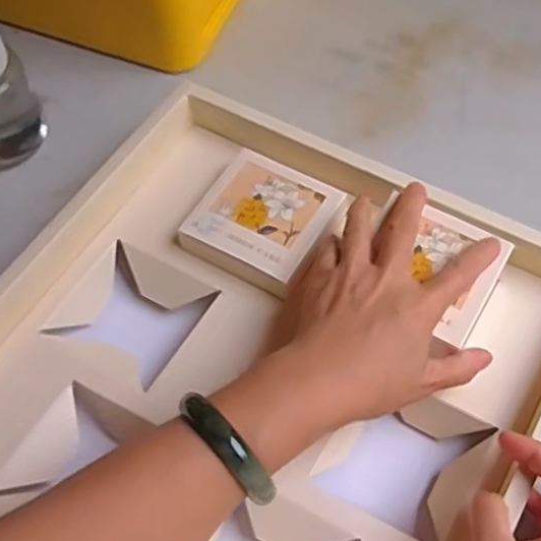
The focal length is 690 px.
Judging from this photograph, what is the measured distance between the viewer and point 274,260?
1.516 feet

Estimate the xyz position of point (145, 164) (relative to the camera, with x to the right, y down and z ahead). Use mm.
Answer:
(-89, -75, 531)

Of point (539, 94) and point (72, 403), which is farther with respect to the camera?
point (539, 94)

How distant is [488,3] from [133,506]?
0.56 metres

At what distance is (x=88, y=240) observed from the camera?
50.4cm

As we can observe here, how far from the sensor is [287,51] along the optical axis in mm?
655

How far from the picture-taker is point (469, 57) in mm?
631

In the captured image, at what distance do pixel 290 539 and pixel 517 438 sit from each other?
144 mm

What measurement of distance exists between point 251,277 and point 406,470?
0.16 meters

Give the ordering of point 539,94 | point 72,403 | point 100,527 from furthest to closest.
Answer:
point 539,94 → point 72,403 → point 100,527

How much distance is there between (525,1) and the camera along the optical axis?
656mm

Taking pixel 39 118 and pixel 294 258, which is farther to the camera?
pixel 39 118

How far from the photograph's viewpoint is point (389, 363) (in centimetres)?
36.5

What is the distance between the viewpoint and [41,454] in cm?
42.2

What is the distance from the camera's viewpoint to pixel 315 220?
47.7 cm

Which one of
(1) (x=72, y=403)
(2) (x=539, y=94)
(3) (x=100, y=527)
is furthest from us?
(2) (x=539, y=94)

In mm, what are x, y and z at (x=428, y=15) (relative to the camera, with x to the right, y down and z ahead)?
(148, -233, 663)

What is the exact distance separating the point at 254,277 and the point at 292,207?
56 mm

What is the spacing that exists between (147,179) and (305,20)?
0.799ft

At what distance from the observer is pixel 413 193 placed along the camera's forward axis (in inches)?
17.39

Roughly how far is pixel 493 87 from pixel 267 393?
0.39 metres

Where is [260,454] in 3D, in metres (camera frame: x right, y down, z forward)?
(-0.005, 0.091, 0.336)

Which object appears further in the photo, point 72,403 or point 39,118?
point 39,118
